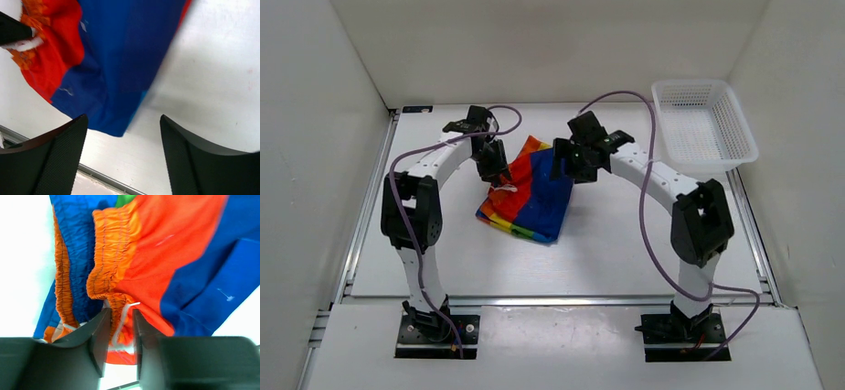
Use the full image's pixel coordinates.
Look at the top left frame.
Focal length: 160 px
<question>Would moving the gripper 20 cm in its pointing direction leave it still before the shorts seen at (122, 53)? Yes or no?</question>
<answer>No.</answer>
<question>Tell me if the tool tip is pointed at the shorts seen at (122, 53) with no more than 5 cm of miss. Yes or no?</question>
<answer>Yes.</answer>
